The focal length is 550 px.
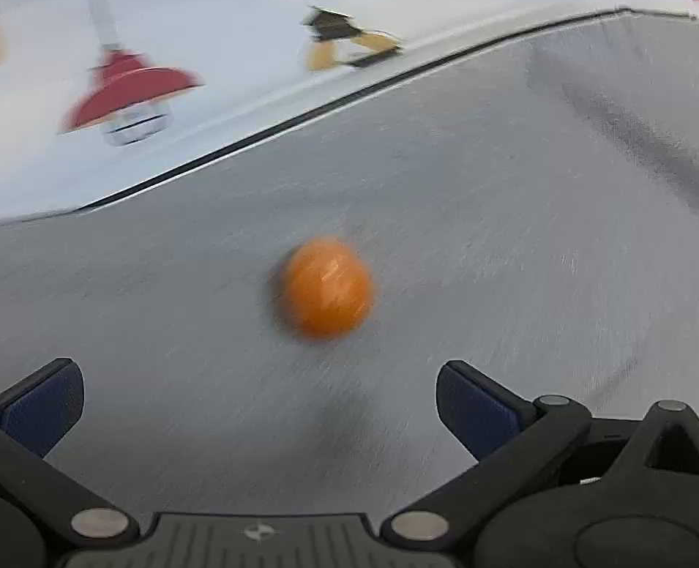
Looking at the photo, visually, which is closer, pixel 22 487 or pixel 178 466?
pixel 22 487

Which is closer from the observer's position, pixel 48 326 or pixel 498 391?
pixel 498 391

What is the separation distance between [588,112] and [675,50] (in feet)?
0.49

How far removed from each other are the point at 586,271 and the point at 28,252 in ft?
0.88

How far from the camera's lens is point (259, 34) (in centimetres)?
30.8

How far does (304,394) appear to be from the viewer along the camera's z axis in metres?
0.21

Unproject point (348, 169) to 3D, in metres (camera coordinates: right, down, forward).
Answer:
(0.000, -0.057, 0.267)

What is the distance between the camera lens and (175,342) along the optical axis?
213mm

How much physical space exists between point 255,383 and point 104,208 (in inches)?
4.56

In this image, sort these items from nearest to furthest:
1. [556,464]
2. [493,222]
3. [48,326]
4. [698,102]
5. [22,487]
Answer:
[22,487], [556,464], [48,326], [493,222], [698,102]

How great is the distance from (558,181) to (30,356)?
270 millimetres

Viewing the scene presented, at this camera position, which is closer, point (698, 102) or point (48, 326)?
point (48, 326)

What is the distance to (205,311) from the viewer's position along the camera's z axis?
22.1 centimetres

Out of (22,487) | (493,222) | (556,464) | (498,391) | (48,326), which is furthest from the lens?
(493,222)

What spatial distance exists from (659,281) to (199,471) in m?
0.23

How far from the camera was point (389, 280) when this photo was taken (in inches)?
9.34

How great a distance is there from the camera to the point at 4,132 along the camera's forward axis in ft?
0.84

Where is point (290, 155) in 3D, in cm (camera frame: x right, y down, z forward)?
(-2.9, -6.5, 27.0)

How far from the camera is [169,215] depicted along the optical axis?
244 millimetres

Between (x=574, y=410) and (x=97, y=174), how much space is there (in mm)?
246

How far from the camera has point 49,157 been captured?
256 mm

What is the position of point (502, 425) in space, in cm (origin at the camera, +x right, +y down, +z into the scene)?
(3.3, 3.0, 11.0)

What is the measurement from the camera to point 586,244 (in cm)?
25.6
